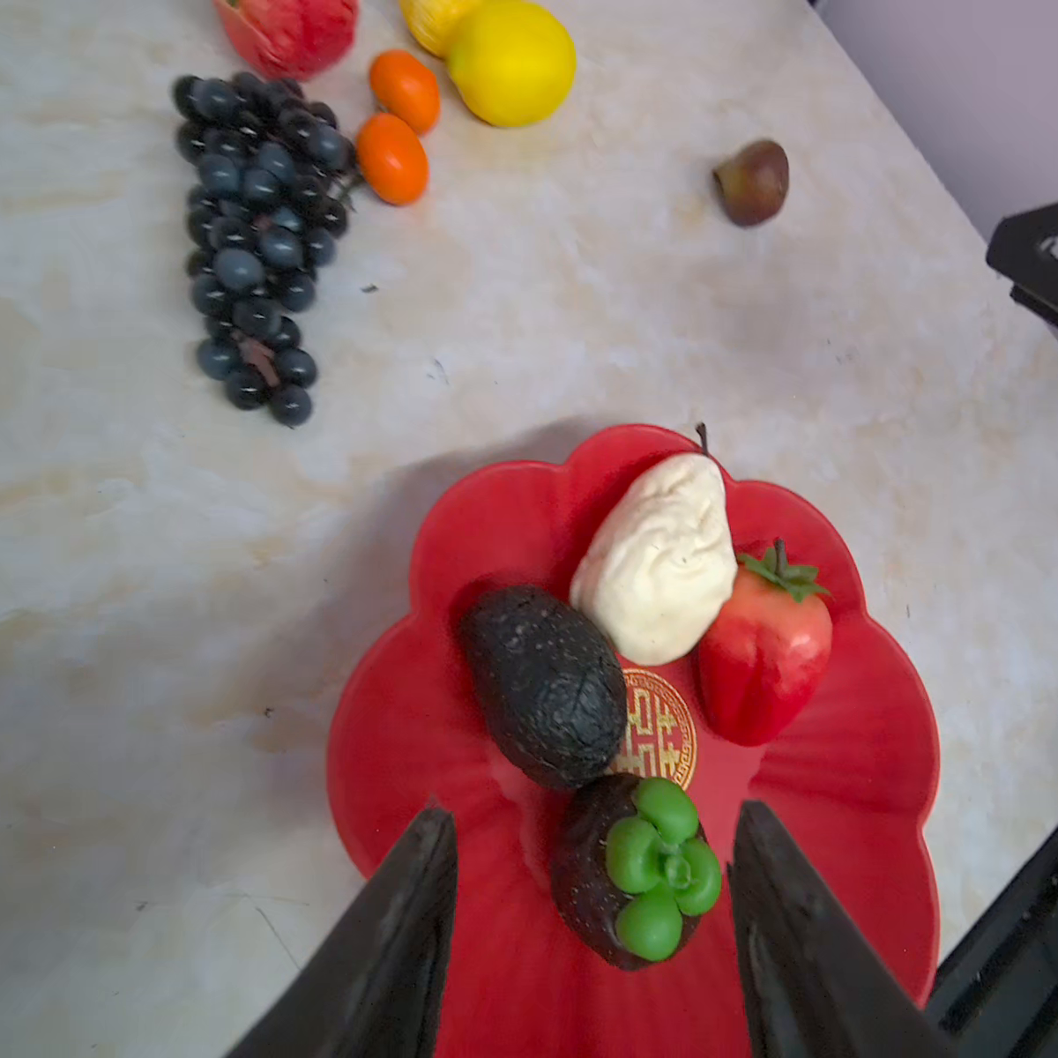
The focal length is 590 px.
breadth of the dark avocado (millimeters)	53
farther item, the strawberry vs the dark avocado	strawberry
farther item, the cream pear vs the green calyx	cream pear
